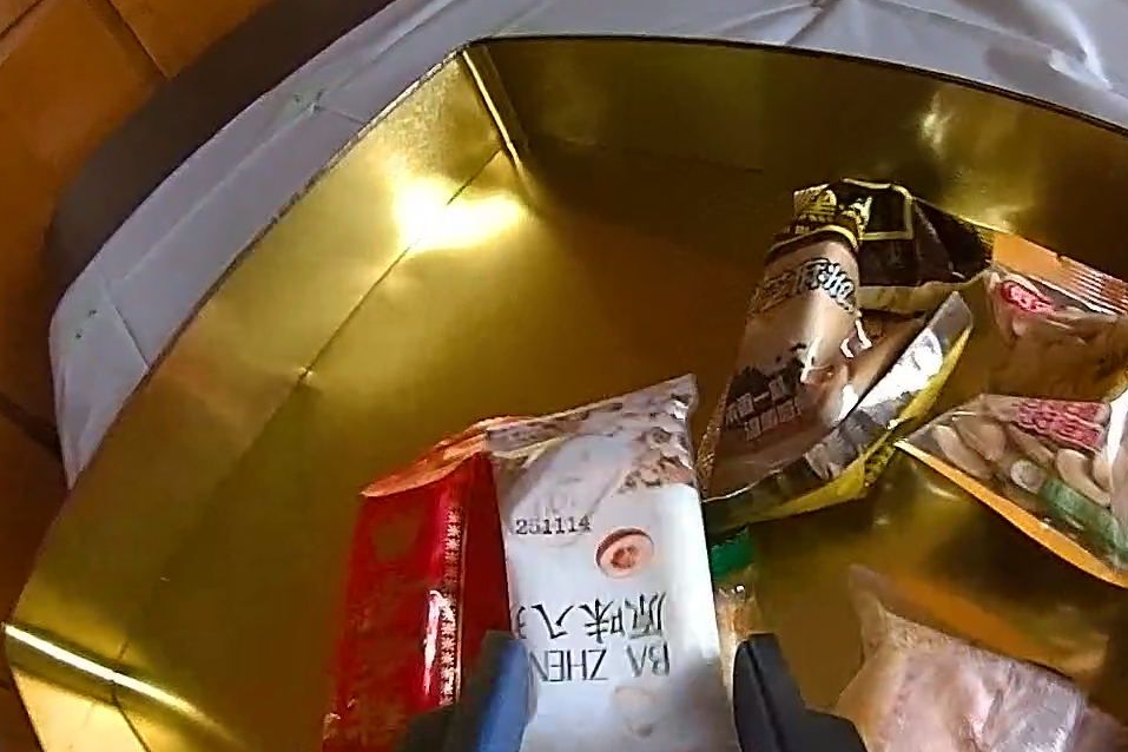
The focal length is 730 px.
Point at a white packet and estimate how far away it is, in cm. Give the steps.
Location: (602, 525)
Edge pixels: (512, 604), (710, 580)
Span in the image = √((710 - 512)² + (604 - 580)²) = 199 px
Actual span ≈ 3.7 cm
Distance from the camera = focal length × actual span / span in the image = 730 × 3.7 / 199 = 13.6 cm
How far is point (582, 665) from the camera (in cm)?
12.5
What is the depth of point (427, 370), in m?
0.23
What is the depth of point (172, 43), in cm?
55.2
